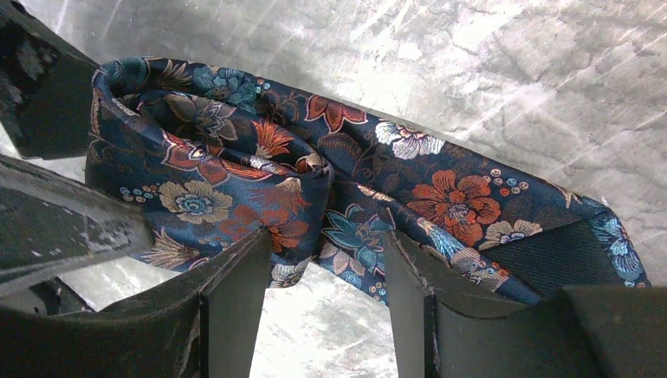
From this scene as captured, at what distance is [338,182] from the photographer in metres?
0.15

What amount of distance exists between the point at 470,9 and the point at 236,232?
11.2cm

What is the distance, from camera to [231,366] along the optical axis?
9.7 cm

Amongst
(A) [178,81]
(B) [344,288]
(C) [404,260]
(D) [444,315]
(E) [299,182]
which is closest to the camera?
(D) [444,315]

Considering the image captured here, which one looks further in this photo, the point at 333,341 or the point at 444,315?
the point at 333,341

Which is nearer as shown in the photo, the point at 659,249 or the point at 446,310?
the point at 446,310

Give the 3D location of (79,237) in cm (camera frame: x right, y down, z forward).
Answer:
(-7.5, 1.4, 11.1)

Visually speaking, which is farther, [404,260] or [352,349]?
[352,349]

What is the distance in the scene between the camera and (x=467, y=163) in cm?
13.3

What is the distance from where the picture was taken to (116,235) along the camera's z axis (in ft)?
0.37

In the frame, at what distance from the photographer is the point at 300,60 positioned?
0.16 meters

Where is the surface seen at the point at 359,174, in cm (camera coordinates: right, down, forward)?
(1.0, -0.6, 15.1)

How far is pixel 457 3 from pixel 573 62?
4.2cm

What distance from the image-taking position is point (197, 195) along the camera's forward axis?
129 mm

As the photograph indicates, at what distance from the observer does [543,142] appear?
0.415 ft

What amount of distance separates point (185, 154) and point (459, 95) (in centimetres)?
9.6

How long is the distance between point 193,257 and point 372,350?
95 mm

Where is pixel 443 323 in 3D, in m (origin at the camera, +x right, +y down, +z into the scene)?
(0.019, 0.023, 0.063)

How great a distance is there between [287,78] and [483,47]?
0.08 meters

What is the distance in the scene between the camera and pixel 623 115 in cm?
11.5

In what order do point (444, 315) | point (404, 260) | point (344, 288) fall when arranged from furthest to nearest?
point (344, 288)
point (404, 260)
point (444, 315)

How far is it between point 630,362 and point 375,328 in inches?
6.09

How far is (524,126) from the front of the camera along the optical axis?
0.13 metres
